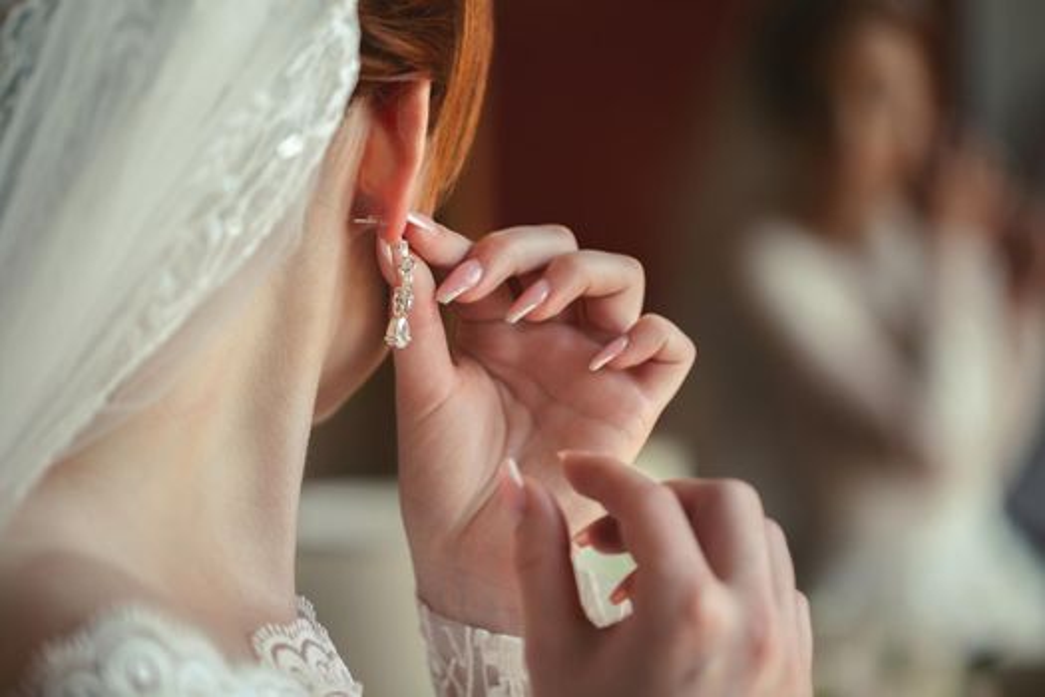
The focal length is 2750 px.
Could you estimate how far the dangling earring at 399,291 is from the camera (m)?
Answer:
~1.025 meters.
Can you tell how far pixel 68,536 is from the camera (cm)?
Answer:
~88.1 centimeters.
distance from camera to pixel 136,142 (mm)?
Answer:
~870 millimeters.
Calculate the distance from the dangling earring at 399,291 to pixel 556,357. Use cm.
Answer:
~13.6 centimeters.
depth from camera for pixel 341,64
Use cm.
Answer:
~89.3 centimeters.
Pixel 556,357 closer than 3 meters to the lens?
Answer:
Yes.
